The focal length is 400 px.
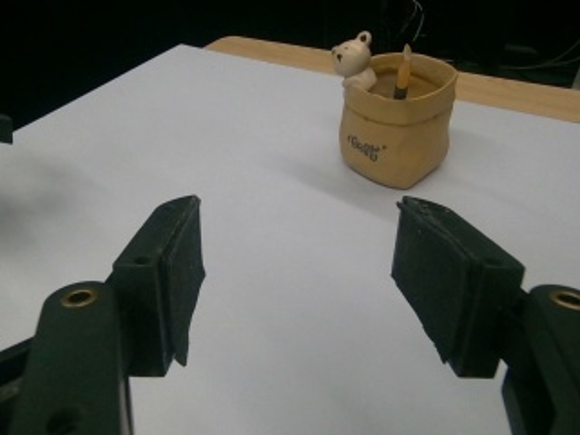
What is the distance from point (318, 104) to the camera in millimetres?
428

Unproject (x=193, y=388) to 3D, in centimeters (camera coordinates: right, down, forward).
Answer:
(-5.5, 9.7, 21.9)

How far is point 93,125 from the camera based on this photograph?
47.3 cm

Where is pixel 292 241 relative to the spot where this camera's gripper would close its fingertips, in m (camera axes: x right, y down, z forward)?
(-0.001, 0.011, 0.176)

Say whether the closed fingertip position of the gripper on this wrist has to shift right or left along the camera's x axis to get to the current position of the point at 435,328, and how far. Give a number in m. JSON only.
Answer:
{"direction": "right", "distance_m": 0.030}

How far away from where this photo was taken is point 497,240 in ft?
0.87

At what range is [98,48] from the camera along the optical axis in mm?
1063

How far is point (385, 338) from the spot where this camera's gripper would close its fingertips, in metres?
0.14

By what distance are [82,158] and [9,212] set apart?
0.09m

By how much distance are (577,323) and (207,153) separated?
1.183ft

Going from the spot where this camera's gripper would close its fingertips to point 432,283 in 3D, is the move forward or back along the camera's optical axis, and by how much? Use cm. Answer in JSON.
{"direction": "back", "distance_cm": 2.3}

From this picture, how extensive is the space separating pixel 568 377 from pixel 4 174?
20.19 inches

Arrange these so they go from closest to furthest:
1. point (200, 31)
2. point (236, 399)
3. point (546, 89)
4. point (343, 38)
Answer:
point (236, 399) → point (546, 89) → point (200, 31) → point (343, 38)

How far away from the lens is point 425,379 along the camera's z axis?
0.21 meters

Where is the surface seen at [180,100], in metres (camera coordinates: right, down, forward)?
(-0.138, -0.147, 0.486)

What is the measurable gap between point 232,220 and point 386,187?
0.410ft

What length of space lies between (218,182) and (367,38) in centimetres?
16.9

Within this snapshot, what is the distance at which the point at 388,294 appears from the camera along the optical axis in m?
0.25

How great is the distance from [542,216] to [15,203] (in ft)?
1.50

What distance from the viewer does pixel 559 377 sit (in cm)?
5.8

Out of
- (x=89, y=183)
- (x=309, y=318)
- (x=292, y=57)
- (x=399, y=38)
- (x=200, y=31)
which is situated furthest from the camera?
(x=399, y=38)

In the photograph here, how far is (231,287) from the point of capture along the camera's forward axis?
0.27 metres

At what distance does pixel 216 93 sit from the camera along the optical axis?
0.48m

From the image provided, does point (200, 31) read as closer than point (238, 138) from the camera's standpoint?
No

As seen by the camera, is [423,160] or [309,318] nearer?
[309,318]

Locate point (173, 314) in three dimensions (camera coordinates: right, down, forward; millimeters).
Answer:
(-23, 19, 77)

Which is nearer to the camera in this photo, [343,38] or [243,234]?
[243,234]
